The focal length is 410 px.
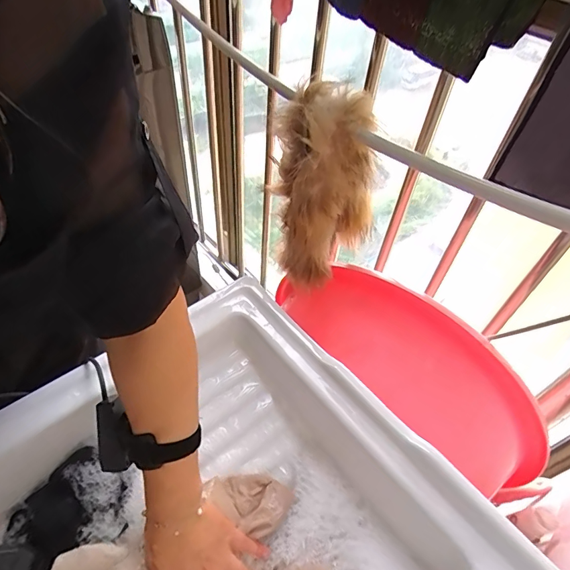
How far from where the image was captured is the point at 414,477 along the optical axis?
43.5cm

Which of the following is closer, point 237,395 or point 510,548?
point 510,548

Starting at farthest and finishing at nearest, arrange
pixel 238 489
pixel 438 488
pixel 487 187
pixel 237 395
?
1. pixel 237 395
2. pixel 238 489
3. pixel 438 488
4. pixel 487 187

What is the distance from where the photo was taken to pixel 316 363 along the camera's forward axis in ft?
1.66

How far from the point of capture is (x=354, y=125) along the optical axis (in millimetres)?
465

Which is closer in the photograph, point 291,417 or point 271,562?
point 271,562

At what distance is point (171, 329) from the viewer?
339 mm

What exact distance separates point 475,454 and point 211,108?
89.8 centimetres

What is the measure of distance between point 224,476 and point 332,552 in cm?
14.6

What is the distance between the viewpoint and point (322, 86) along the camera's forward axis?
1.710 ft

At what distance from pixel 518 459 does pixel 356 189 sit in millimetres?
453

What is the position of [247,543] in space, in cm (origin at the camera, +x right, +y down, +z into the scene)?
(-4.0, 28.1, 44.7)

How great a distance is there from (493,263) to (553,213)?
0.39 meters

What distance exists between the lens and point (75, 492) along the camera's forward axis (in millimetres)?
455

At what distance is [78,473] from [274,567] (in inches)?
9.55

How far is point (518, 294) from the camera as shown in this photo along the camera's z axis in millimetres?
597

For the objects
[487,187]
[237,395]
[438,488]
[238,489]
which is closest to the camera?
[487,187]

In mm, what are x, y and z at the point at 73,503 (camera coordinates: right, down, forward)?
(-238, 246, 461)

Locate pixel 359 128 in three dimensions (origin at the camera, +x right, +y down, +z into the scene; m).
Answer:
(0.084, -0.177, 0.464)

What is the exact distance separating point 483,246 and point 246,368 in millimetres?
433

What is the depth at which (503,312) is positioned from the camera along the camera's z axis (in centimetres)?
64.5

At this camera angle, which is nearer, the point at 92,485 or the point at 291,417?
the point at 92,485

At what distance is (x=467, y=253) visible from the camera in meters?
0.72
